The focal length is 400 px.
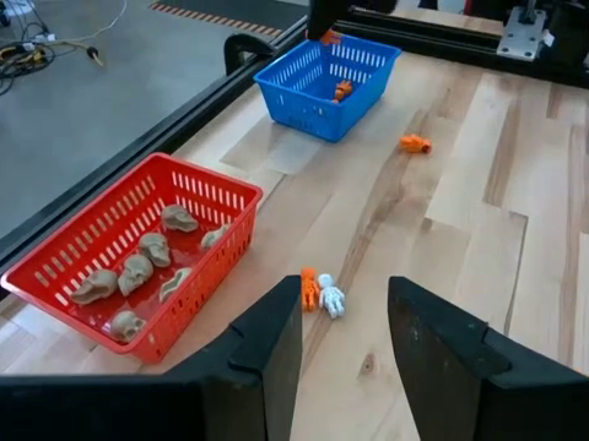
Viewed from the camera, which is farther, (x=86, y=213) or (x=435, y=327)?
(x=86, y=213)

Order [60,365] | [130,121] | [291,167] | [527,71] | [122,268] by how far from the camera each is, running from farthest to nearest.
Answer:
[130,121]
[527,71]
[291,167]
[122,268]
[60,365]

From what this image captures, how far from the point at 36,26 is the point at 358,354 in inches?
134.78

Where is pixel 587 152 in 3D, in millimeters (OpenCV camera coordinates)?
(319, -74, 417)

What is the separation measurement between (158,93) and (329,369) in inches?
86.65

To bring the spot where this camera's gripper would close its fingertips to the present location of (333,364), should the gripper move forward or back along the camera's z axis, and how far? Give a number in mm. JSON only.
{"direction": "forward", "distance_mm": 163}

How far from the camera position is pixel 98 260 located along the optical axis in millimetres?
318

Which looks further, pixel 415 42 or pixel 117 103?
pixel 117 103

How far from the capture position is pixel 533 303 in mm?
297

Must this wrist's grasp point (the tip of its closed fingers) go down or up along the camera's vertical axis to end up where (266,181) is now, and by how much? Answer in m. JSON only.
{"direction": "up", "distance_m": 0.059}

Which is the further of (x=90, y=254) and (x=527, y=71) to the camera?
(x=527, y=71)

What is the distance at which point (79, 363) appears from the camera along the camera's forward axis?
28.1cm

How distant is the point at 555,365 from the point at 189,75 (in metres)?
2.478

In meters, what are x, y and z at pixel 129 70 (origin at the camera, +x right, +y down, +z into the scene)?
(-0.966, -0.881, 2.364)

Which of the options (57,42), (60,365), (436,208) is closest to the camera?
(60,365)

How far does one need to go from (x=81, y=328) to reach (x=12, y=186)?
1819 millimetres

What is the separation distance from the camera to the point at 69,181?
1704mm

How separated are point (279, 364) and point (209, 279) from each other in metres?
0.235

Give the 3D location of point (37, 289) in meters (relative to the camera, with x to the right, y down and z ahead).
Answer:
(-0.178, 0.048, 0.279)

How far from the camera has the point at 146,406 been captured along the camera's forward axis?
3.6 centimetres

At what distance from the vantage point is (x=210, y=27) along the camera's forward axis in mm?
2731

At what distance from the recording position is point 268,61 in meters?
0.547

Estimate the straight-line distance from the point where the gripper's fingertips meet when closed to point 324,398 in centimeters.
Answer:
17.6

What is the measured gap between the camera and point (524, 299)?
0.299m

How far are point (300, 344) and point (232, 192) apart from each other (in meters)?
0.244

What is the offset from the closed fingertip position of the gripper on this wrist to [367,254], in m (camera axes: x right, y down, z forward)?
(0.048, 0.009, 0.227)

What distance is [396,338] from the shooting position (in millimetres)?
96
